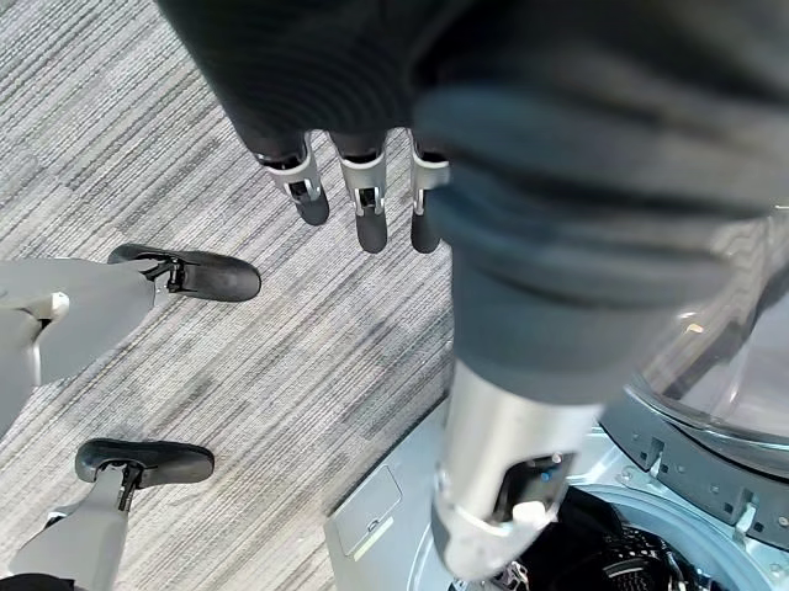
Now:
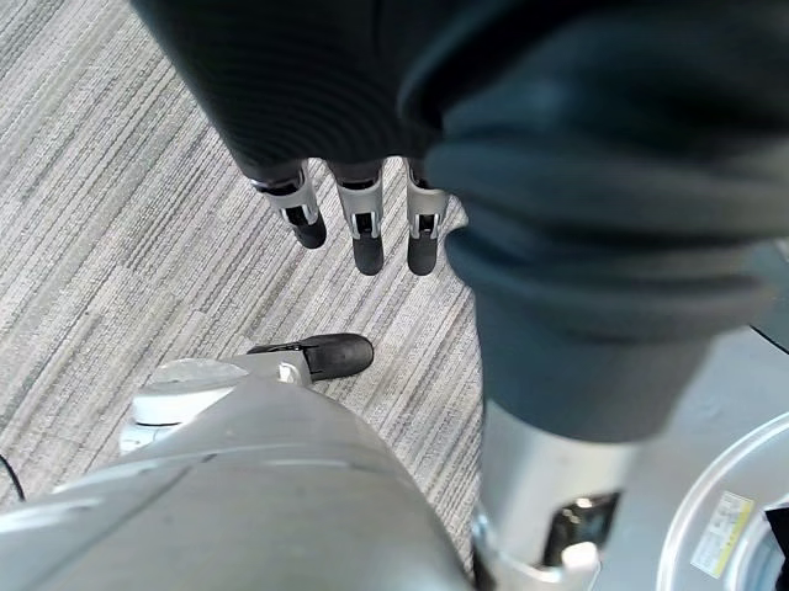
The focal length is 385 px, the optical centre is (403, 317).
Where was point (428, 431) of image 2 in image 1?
[297, 367]
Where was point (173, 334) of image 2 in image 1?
[29, 210]
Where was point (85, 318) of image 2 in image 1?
out of view
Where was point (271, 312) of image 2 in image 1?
[153, 216]
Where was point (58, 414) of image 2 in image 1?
out of view
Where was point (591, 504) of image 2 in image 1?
moved
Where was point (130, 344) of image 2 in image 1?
out of view
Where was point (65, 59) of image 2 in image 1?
out of view
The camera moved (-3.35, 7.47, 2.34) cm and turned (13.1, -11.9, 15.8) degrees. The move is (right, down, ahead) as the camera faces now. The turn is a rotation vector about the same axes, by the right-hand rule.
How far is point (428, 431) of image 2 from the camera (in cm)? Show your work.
Same point in image 1: (297, 367)
Lens distortion: small
Corrected for the turn = (297, 367) rotated by (-13.1, 11.9, -15.8) degrees = (405, 475)
Disparity in y = 475 - 431 = 44 px
Pixels from centre = 475 - 317 = 158 px
Depth = (focal length * move down - pixels from centre * move ahead) / disparity = (385 * 7.47 - 158 * 2.34) / 44 = (2875.95 - 369.72) / 44 = 2506.23 / 44 = 57.0 cm
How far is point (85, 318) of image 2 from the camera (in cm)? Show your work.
Same point in image 1: out of view, so can't triangulate
Depth: about 48.1 cm
